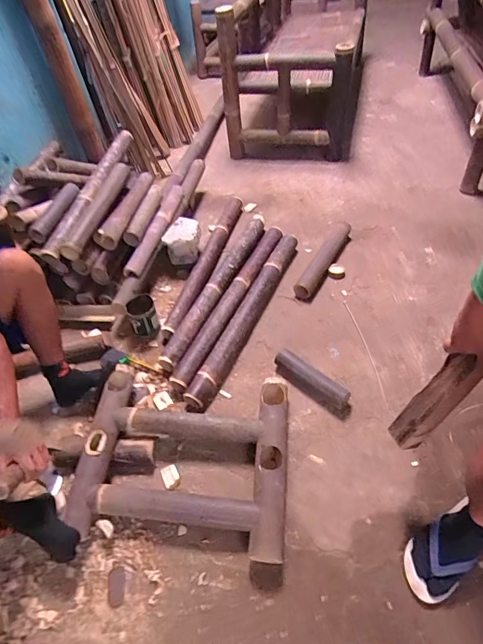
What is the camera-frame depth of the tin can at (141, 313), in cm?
138.3
